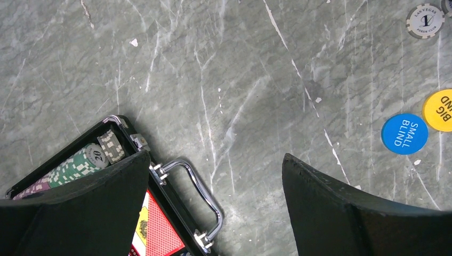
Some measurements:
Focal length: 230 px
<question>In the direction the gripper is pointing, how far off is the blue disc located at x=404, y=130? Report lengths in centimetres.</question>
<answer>9.4 cm</answer>
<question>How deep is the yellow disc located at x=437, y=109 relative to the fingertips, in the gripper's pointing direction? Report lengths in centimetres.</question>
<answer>11.0 cm</answer>
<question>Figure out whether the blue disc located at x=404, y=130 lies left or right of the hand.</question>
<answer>right</answer>
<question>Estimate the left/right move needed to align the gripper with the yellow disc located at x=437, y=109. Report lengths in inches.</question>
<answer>right 10.1 in</answer>
